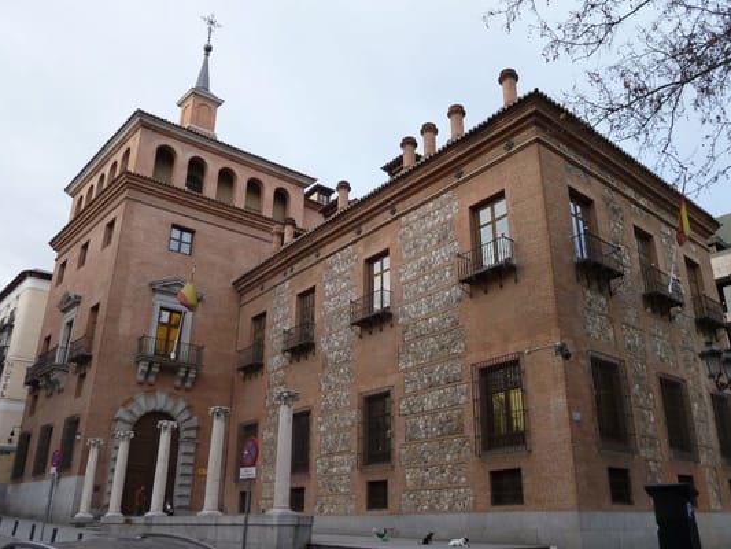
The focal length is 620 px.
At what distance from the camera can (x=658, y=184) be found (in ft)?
57.2

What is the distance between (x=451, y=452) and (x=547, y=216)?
221 inches

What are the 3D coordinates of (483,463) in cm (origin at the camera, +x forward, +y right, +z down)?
(1310, 249, 398)

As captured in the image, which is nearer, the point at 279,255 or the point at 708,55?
the point at 708,55

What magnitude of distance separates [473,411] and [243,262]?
14993mm

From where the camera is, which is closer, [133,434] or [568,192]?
[568,192]

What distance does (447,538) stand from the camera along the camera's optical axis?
13336 mm

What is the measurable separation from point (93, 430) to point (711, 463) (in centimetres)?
1811

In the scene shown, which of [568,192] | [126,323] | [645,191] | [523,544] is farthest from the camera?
[126,323]

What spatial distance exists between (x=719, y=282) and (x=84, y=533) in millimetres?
31966

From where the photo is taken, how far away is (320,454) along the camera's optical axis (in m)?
18.0

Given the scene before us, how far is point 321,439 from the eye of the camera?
18152 millimetres

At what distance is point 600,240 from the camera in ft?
46.8

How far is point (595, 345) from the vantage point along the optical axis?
43.6 feet

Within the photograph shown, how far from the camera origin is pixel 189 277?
24.3 metres

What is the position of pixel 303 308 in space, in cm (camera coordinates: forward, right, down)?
(2132, -210, 115)

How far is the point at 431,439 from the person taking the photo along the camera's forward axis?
14427 millimetres

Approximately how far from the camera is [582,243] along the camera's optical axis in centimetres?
1421

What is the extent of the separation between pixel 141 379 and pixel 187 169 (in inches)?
351

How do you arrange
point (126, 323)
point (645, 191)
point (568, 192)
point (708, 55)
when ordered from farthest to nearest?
point (126, 323) > point (645, 191) > point (568, 192) > point (708, 55)

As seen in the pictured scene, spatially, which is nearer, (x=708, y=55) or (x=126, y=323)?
(x=708, y=55)

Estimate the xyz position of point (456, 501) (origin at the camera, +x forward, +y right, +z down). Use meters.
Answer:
(13.41, 1.95, 4.89)

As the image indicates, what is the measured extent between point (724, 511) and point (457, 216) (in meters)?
9.61
